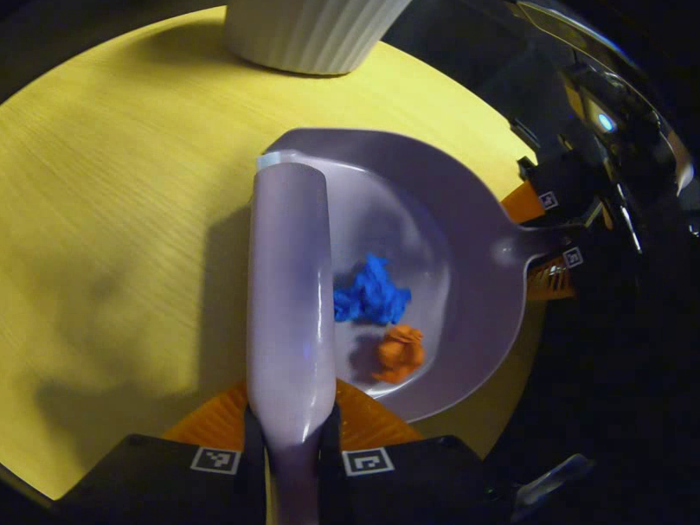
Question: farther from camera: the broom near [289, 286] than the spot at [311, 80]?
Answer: no

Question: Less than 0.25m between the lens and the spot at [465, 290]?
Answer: yes

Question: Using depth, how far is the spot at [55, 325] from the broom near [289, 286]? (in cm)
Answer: 16.0cm

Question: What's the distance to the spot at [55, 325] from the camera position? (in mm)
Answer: 94mm

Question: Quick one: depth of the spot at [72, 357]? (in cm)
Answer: 9.5cm

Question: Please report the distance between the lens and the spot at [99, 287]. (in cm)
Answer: 11.6cm

